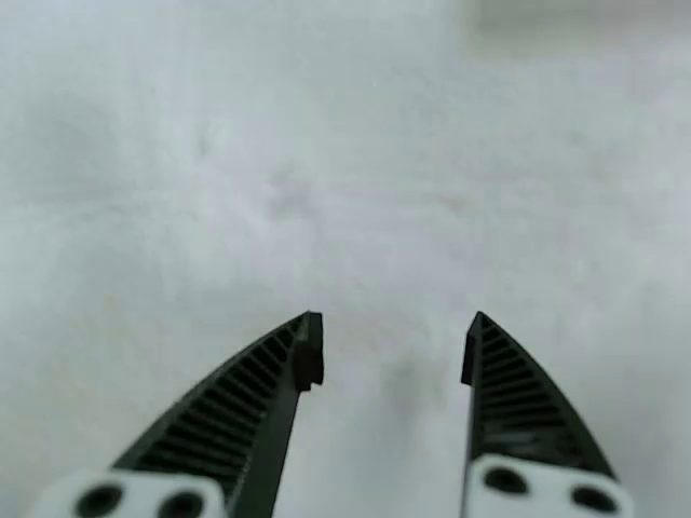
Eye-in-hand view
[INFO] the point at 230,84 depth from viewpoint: 6 inches.
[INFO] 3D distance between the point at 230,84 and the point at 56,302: 4 inches.
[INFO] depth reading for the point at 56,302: 6 inches.
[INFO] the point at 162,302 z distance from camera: 6 inches.
